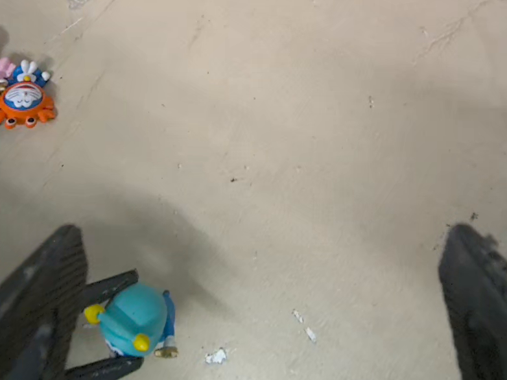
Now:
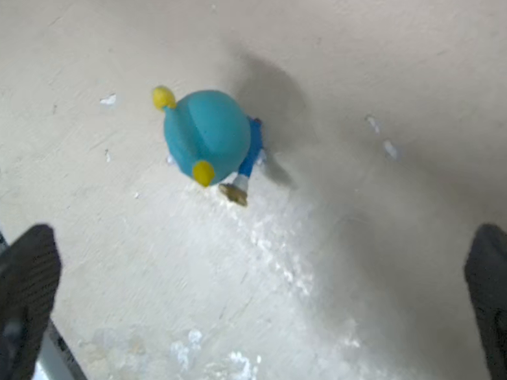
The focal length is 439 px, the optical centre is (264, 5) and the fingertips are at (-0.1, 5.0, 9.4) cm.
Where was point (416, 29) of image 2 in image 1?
[318, 240]
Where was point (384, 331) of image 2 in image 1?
out of view
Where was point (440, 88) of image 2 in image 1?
[336, 282]
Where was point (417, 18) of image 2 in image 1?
[318, 231]
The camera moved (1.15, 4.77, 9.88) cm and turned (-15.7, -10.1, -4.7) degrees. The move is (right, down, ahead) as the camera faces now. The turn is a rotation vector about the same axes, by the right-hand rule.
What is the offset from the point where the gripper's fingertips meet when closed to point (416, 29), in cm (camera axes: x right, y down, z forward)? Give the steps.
Match in image 1: (318, 240)
Lens distortion: small, but non-square pixels can throw off triangulation
Depth ≈ 15.9 cm
Right of the camera = (x - centre x) * depth / focal length = (416 - 264) * 15.9 / 439 = 5.5 cm
Down from the camera = (y - centre y) * depth / focal length = (29 - 5) * 15.9 / 439 = 0.9 cm
From the fingertips = (right, down, depth) - fingertips = (5.5, 0.9, 15.9) - (-0.1, 5.0, 9.4) = (5.6, -4.1, 6.5) cm
Is that point where the fingertips would close? no
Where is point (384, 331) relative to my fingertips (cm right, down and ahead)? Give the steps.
Match in image 1: out of view, so can't triangulate
Depth ≈ 13.9 cm
Right of the camera ≈ 3.8 cm
Down from the camera ≈ 9.7 cm
From the fingertips = (right, down, depth) - fingertips = (3.8, 9.7, 13.9) - (-0.1, 5.0, 9.4) = (3.9, 4.7, 4.5) cm
Is that point where the fingertips would close? no
